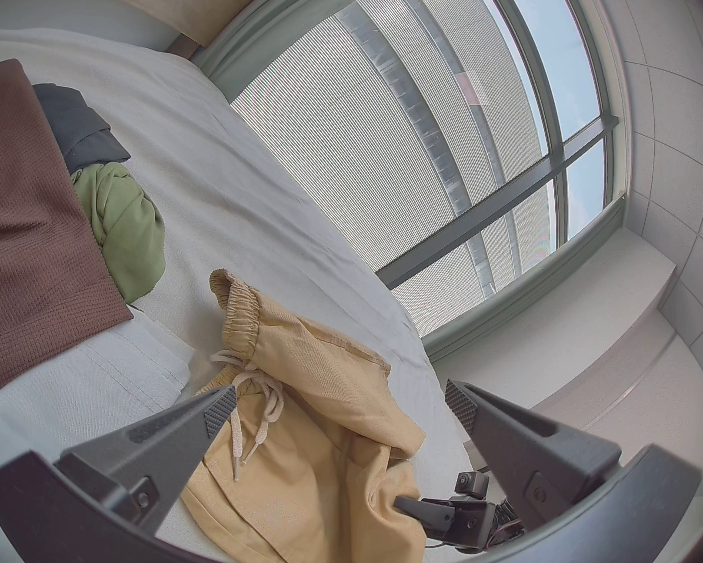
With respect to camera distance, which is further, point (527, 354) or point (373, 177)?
point (527, 354)

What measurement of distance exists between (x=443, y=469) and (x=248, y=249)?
743 millimetres

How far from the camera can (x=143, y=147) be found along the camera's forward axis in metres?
0.200

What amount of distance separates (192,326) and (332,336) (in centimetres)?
23.3

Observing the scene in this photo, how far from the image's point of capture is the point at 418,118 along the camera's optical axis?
3.259 ft

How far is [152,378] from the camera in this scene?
114 millimetres

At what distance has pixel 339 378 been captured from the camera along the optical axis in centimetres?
20.4

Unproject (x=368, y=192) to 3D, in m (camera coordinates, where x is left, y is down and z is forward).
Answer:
(-0.096, -0.500, 1.205)

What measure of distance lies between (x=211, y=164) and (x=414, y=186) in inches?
45.19

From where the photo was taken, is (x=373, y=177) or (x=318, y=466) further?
(x=373, y=177)

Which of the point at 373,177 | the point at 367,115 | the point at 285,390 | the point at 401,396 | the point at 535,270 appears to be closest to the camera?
the point at 285,390

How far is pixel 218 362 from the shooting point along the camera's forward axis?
0.183m

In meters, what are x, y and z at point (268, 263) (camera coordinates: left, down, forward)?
(0.139, -0.029, 0.362)

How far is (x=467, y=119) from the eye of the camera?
3.374 ft

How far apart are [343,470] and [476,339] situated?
2.024 metres

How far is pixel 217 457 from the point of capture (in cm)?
12.8

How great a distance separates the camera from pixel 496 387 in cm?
159.8

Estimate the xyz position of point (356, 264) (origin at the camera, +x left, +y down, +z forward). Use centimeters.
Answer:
(-2.2, -7.6, 102.0)

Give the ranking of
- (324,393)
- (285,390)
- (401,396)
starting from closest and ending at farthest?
(324,393) < (285,390) < (401,396)

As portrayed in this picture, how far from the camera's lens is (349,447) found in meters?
0.230

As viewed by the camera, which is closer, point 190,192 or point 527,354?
point 190,192

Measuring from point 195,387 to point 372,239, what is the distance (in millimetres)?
1331

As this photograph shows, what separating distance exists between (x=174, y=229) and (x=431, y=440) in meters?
0.776
